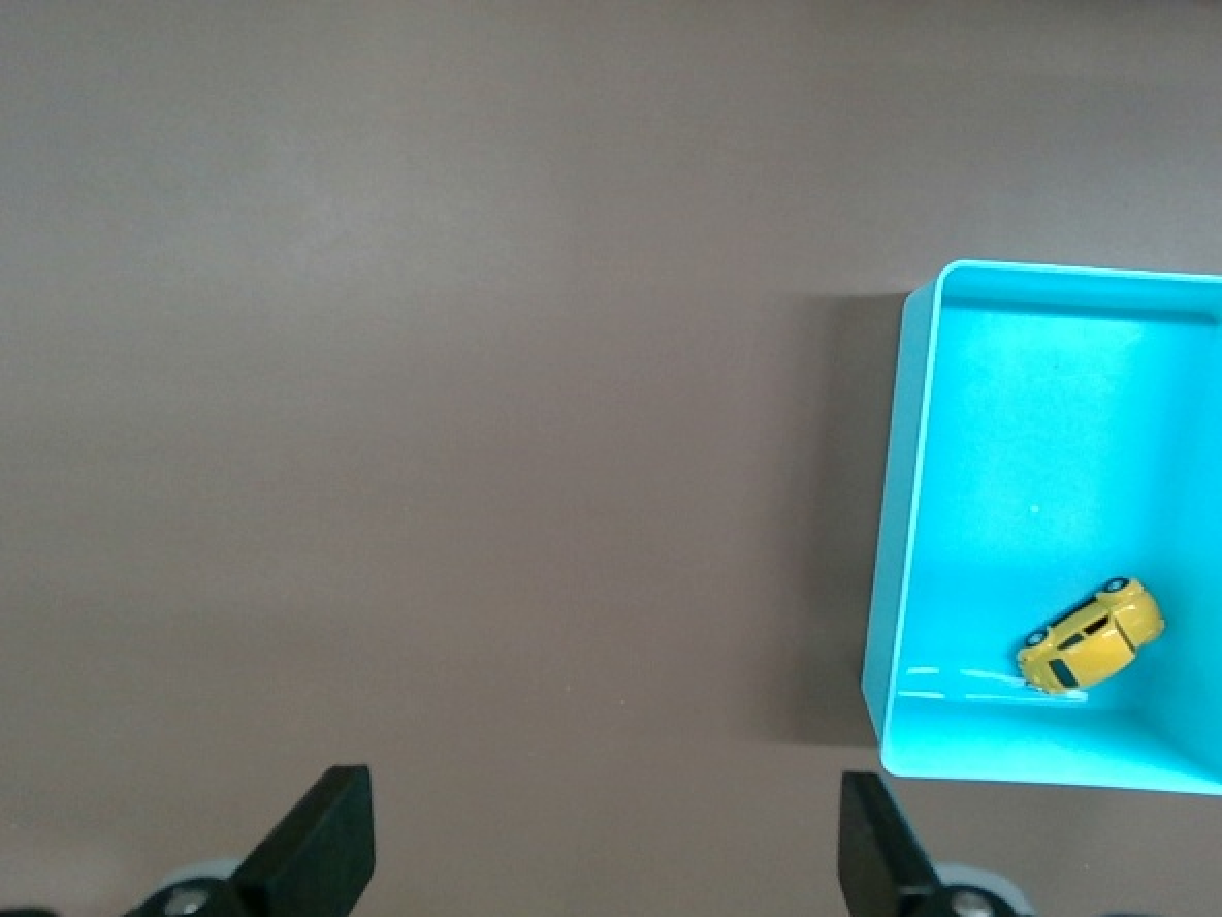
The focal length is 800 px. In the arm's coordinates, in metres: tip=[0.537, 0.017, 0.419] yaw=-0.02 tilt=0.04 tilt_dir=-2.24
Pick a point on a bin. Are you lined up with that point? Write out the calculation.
Bin: pixel (907, 519)
Going straight down, the gripper lands at: (659, 494)
Offset right in the picture ≈ 0.154 m
Offset up in the picture ≈ -0.003 m
Picture right, in the arm's axes = (cos(yaw), sin(yaw)) = (cos(-0.02), sin(-0.02)) = (1.000, -0.020)
Picture up, in the arm's axes = (-sin(yaw), cos(yaw)) = (0.020, 1.000)
Move = offset right × picture right + offset up × picture up = 0.154 × (1.000, -0.020) + (-0.003) × (0.020, 1.000) = (0.154, -0.006) m
Goal = tip + move = (0.537, 0.017) + (0.154, -0.006) = (0.691, 0.011) m
Length of the move = √(0.154² + (-0.006)²) = 0.154 m
Lined up (within 0.02 m)? 0.154 ≥ 0.02, so no
